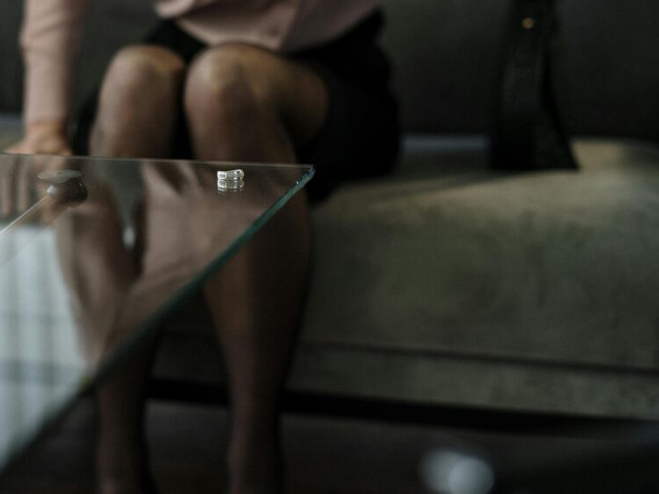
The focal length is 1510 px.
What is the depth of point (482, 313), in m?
2.055
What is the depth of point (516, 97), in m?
2.216
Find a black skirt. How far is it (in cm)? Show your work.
Position in the image: (347, 114)
Edge pixels: (94, 92), (398, 111)
Size in the image = √((398 − 94)² + (111 − 92)²) = 305 px
Actual size ≈ 45.2 cm
Depth = focal length × actual size ÷ size in the image = 1510 × 45.2 ÷ 305 = 223.8 cm
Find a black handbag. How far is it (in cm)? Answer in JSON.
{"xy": [533, 51], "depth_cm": 221.0}
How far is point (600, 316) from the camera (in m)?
2.028
